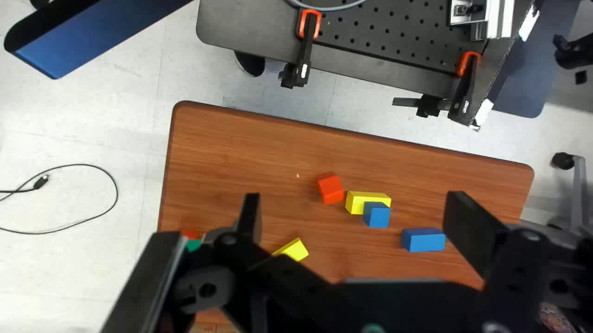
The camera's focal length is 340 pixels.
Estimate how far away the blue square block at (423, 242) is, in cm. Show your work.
Actual span ≈ 3.8 cm
Edge pixels: (423, 228), (424, 251)
Span in pixels = √((424 − 423)² + (251 − 228)²) = 23 px
Depth = focal length × actual span / span in pixels = 340 × 3.8 / 23 = 56.2 cm
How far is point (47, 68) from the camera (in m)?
0.242
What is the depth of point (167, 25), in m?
1.125
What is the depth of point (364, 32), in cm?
52.2
